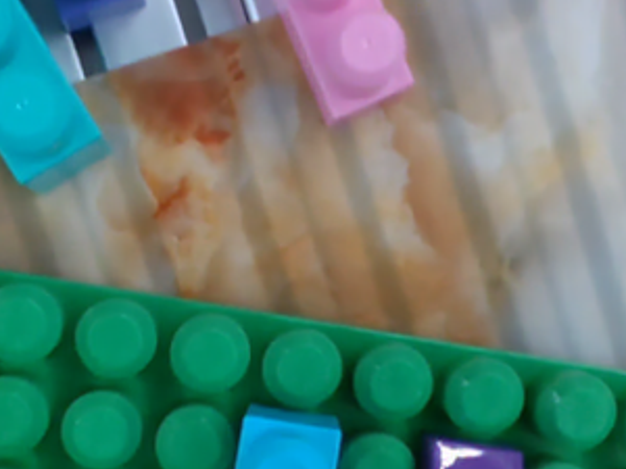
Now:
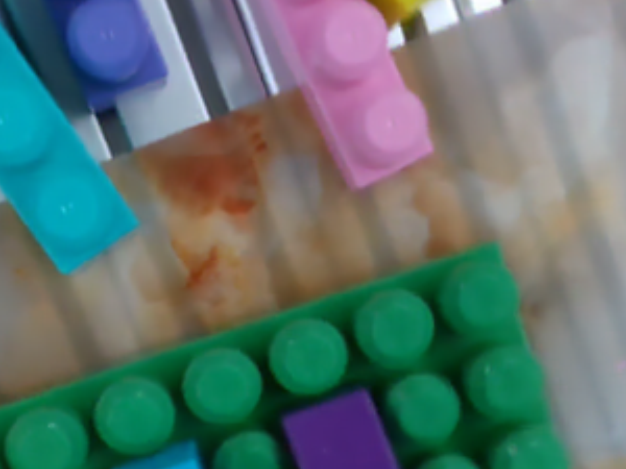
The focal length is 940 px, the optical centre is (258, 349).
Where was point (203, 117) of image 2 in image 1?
[180, 42]
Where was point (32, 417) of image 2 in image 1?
out of view
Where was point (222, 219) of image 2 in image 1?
[195, 149]
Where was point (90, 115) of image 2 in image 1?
[65, 34]
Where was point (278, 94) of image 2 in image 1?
[258, 22]
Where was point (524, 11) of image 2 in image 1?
out of view
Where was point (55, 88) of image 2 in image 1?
out of view
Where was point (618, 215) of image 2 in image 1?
[606, 169]
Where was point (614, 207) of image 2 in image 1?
[602, 160]
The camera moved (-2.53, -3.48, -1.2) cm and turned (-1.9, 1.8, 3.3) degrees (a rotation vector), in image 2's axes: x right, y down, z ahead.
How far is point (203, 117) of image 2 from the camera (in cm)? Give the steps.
In image 1: (180, 42)
Lens distortion: small
Without the rotation = (180, 42) rotated by (1.9, -1.8, -3.3) degrees = (130, 12)
Disparity in y = 12 − 117 = -105 px
Pixels from centre = 12 − 349 = -337 px
Depth = (focal length × move down − pixels from centre × move ahead) / disparity = (940 × (-3.48) − (-337) × (-1.2)) / (-105) = (-3271.2 − 404.4) / (-105) = -3675.6 / (-105) = 35.0 cm
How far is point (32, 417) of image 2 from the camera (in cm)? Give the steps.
In image 1: out of view, so can't triangulate
Depth ≈ 32.2 cm
